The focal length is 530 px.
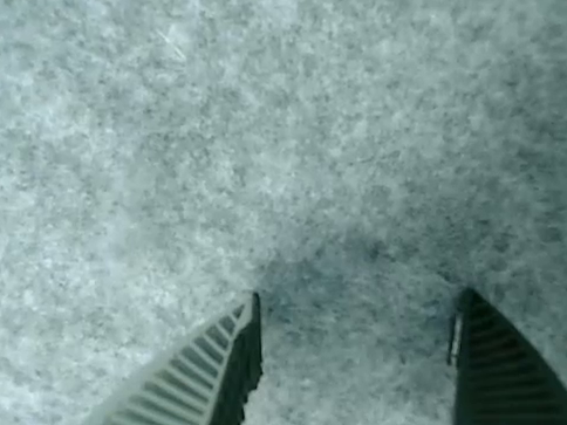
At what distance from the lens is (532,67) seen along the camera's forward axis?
0.346ft

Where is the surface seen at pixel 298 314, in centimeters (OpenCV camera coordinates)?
(0.3, 2.4, 12.4)

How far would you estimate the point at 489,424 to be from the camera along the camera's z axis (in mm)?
82

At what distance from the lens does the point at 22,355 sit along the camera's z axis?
0.133 meters

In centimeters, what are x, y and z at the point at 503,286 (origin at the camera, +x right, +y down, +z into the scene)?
(4.9, 1.6, 11.8)

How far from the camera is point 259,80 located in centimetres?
11.1

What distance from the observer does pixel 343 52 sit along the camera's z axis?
0.108 m

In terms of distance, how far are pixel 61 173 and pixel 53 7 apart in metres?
0.035

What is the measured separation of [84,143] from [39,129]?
10 millimetres

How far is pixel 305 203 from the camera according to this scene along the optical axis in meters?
0.117

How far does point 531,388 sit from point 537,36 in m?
0.066

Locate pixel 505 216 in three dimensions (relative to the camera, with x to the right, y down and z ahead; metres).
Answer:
(0.048, 0.001, 0.114)

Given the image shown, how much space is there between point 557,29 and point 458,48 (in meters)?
0.019

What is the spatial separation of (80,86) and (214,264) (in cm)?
4.8

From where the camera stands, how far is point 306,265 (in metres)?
0.121

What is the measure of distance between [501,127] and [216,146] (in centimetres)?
6.0

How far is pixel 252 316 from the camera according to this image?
10.8 cm

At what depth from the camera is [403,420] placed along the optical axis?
0.423 ft
